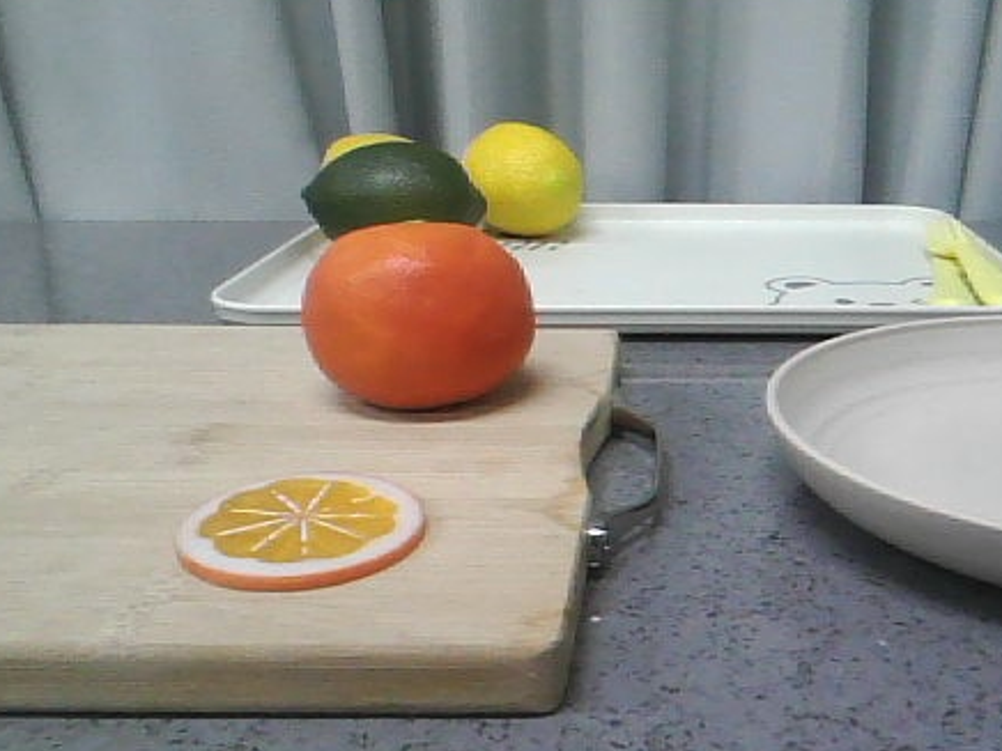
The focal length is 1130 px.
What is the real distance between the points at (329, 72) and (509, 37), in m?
0.135
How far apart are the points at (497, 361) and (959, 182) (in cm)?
50.6
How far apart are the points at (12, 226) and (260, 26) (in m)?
0.216
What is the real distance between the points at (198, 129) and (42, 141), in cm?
11.4
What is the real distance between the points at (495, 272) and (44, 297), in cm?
56.9
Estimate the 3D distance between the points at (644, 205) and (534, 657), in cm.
55.9
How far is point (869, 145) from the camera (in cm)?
78.3
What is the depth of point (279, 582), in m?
0.248
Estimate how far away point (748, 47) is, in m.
0.746
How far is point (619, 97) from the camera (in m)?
0.723
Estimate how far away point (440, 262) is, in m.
0.334
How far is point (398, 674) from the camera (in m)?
0.227
